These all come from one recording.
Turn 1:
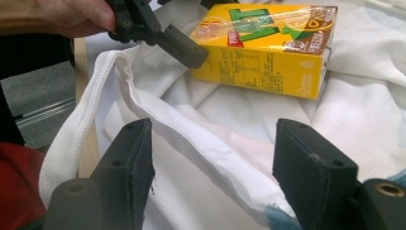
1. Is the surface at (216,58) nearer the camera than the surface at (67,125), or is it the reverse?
Closer: the surface at (67,125)
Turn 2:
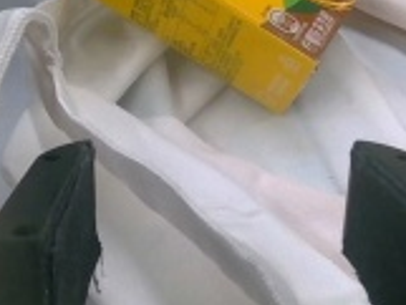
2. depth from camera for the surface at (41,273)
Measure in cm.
It's roughly 6.9 cm from the lens.
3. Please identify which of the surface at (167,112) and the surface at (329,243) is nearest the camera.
the surface at (329,243)
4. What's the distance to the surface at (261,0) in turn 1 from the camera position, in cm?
Looks like 29.7 cm.
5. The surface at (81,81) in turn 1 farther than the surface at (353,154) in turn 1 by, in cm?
My estimate is 13.6 cm.
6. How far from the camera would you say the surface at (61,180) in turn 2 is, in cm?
Looks like 8.8 cm.
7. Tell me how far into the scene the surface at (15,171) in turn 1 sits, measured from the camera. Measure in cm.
Approximately 30.4 cm.
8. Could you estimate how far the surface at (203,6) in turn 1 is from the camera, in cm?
Maybe 27.1 cm.
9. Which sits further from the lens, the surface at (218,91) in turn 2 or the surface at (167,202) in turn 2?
The surface at (218,91) in turn 2 is further.
